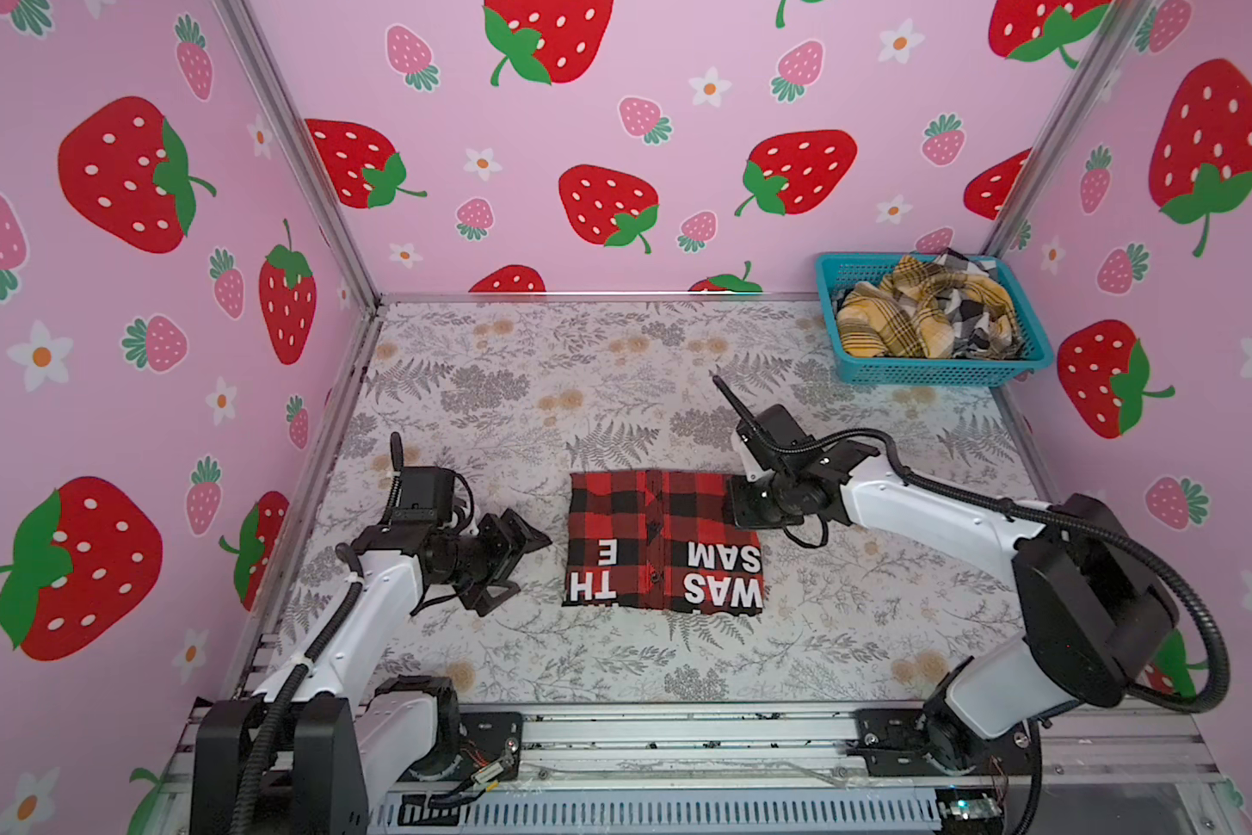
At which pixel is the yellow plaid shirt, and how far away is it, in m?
(954, 306), 1.070 m
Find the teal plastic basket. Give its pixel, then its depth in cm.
(835, 272), 117.4 cm
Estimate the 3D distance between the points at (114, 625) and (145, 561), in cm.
6.7
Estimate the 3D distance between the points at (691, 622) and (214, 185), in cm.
85.2
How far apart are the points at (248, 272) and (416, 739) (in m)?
0.657
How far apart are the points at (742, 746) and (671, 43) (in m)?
0.940
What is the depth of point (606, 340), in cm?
117.1
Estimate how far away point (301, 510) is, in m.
1.001
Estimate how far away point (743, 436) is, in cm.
73.7
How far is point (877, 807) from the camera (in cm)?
71.9
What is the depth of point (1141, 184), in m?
0.840
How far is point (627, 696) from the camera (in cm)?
79.4
